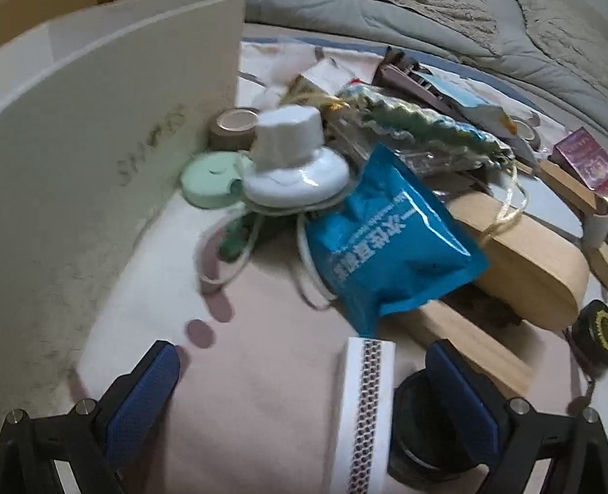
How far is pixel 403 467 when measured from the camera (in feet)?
0.27

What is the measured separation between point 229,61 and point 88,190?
14.8 centimetres

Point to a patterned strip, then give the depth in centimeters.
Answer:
[360,421], 8.5 centimeters

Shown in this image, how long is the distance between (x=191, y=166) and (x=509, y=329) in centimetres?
21.8

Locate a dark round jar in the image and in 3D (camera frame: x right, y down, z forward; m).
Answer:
[423,435], at (0.043, 0.067, 0.084)

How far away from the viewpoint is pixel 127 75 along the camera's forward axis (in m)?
0.09

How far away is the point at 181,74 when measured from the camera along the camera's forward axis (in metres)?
0.13

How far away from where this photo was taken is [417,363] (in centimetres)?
11.7

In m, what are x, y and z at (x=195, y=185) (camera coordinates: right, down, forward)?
(-0.067, -0.038, 0.172)

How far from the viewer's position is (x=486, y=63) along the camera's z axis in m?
0.46

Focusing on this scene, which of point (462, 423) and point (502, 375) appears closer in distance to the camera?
point (462, 423)

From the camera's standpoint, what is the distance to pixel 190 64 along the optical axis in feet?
0.45

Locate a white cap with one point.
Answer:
(293, 161)

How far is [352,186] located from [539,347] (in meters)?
0.14

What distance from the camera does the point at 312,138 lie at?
0.12 metres

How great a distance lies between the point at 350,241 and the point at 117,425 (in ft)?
0.35

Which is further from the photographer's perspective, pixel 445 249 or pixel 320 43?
pixel 320 43

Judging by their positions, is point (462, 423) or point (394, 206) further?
point (394, 206)

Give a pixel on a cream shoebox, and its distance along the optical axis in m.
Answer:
(62, 171), 0.078 m

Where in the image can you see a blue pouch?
[384, 238]

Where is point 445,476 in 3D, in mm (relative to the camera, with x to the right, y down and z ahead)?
(53, 84, 75)

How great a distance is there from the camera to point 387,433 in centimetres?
8.2
